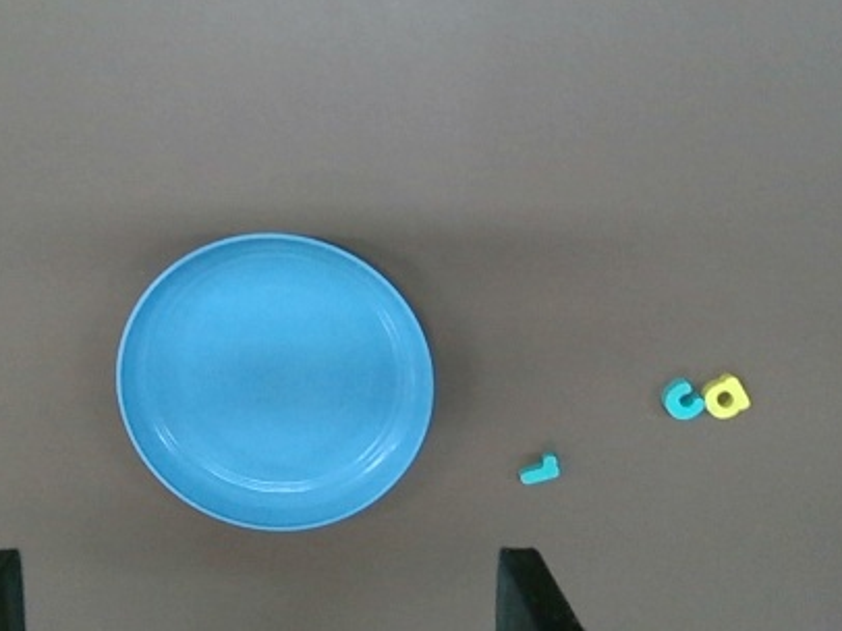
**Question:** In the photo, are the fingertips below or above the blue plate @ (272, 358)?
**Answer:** below

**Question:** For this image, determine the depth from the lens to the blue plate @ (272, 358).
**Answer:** approx. 51.5 cm

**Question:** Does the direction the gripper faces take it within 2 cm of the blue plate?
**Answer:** no

